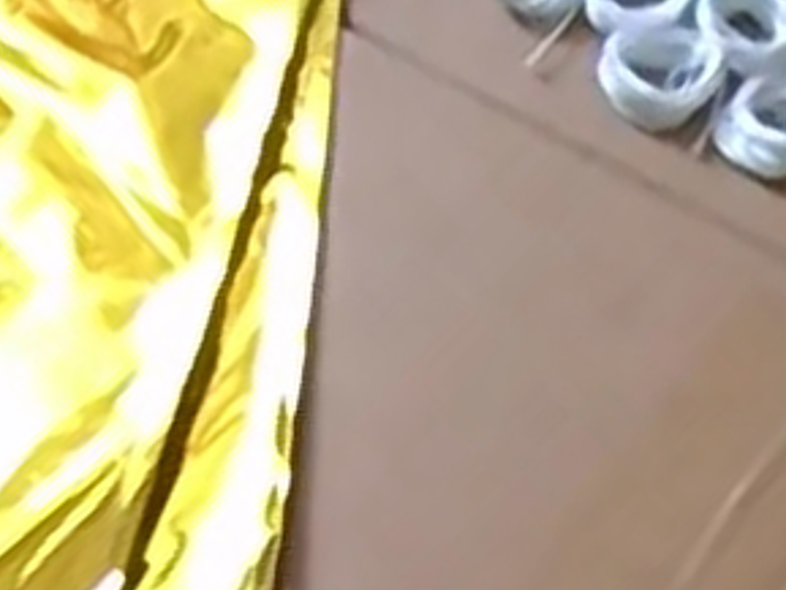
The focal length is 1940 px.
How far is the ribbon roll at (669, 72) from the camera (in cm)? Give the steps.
Opposite edges: (596, 77), (725, 77)
Actual size ≈ 3.1 cm
Apparent size = 725 - 596 = 129 px
Distance = focal length · actual size / apparent size = 1940 · 3.1 / 129 = 46.6 cm
